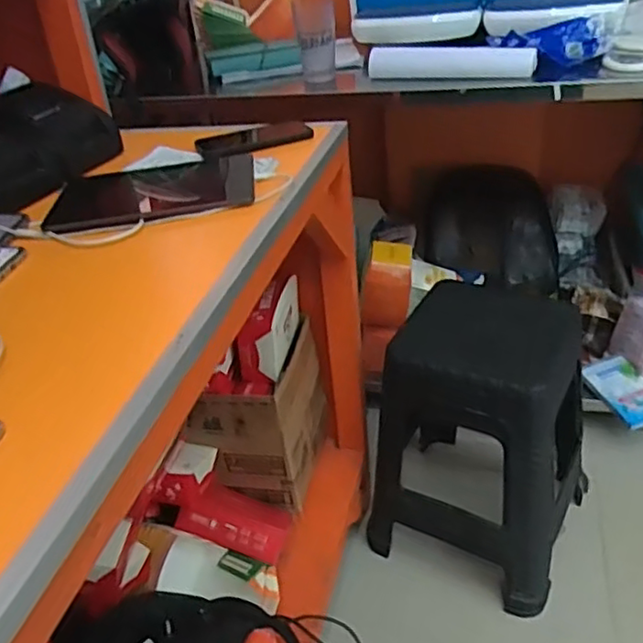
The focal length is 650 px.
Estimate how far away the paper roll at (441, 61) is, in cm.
118.3
